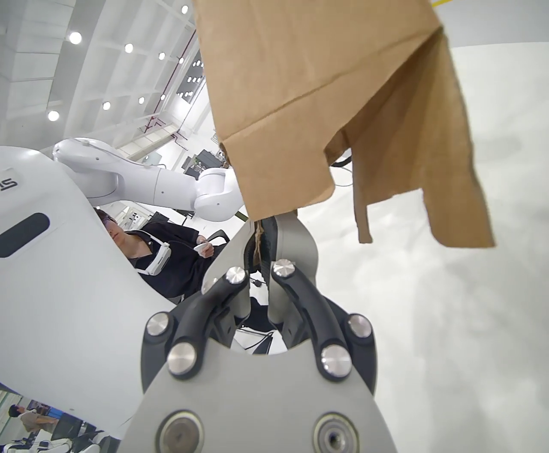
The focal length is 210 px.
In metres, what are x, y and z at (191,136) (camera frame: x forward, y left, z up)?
(6.111, 2.167, 2.494)

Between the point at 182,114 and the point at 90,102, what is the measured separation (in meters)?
2.44

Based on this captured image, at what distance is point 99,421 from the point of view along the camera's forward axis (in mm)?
265

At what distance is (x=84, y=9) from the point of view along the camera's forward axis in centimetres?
291.8

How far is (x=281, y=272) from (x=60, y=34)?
5.25 metres

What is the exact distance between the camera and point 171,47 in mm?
5237

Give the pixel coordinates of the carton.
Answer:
(309,86)

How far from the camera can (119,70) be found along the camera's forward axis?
432.1 cm

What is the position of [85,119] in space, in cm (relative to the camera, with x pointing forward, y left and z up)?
(431.5, 387.2, 220.4)

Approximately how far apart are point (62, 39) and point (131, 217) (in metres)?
3.35

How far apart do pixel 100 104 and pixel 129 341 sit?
6003 millimetres

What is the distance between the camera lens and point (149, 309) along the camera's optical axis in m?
0.34

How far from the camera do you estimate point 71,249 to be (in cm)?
26.8

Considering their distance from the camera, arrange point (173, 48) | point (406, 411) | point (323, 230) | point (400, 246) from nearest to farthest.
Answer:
point (406, 411) < point (400, 246) < point (323, 230) < point (173, 48)

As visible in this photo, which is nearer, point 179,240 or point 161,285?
point 161,285

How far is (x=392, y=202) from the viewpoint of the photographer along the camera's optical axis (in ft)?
1.21

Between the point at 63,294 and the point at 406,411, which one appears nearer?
the point at 406,411

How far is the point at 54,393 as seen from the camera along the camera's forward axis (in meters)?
0.23
